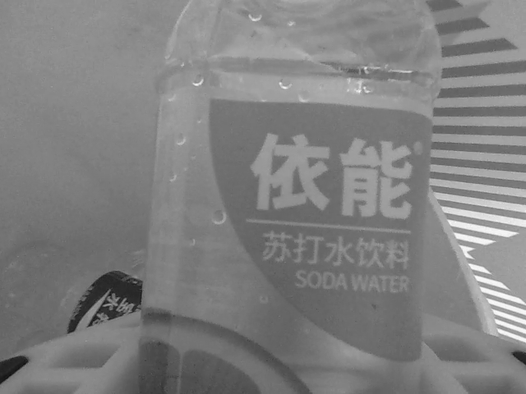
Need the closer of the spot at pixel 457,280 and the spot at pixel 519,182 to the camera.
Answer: Looking at the spot at pixel 457,280 and the spot at pixel 519,182, the camera sits closer to the spot at pixel 457,280.
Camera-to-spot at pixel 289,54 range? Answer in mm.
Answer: The spot at pixel 289,54 appears at a camera distance of 58 mm.
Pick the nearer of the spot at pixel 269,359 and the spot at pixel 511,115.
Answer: In the comparison between the spot at pixel 269,359 and the spot at pixel 511,115, the closer to the camera is the spot at pixel 269,359.
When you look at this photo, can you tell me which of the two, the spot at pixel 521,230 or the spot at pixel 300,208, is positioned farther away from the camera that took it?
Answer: In this photo, of the spot at pixel 521,230 and the spot at pixel 300,208, the more distant one is the spot at pixel 521,230.
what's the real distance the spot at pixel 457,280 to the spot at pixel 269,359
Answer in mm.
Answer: A string stretched from the spot at pixel 457,280 to the spot at pixel 269,359 would measure 84 mm.
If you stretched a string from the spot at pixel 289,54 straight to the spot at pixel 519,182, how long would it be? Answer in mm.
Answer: The 3D distance between the spot at pixel 289,54 and the spot at pixel 519,182 comes to 143 mm.
